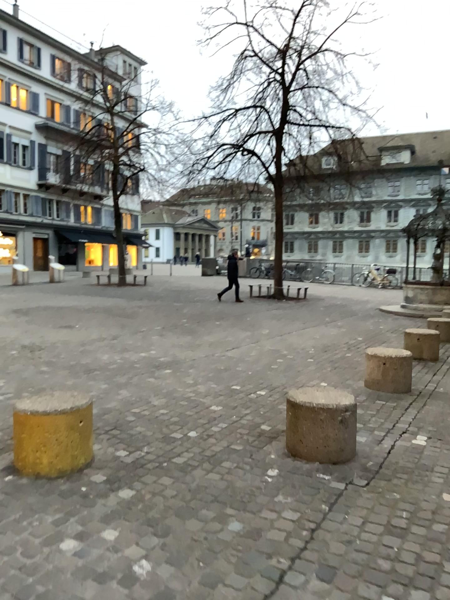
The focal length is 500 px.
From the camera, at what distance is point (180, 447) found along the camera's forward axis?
3586mm

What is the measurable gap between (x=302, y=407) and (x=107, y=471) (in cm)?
133

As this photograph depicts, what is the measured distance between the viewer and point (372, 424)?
4.22 m

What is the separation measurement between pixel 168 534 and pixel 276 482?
83 centimetres

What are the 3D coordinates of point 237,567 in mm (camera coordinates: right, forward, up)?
(57, 2234, -1222)

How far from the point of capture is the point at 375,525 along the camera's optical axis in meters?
2.59

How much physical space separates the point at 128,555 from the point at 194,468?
3.18ft

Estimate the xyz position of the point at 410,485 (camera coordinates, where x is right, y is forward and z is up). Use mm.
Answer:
(1140, 3066, -1174)

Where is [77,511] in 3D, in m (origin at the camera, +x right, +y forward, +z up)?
(-0.79, 2.69, -1.17)

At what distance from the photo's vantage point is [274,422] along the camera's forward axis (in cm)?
418

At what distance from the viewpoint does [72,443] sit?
3102 millimetres

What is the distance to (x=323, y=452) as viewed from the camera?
3.35 metres

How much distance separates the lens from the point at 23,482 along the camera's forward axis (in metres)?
3.00

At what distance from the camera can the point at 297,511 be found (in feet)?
8.95

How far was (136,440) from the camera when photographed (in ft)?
12.1
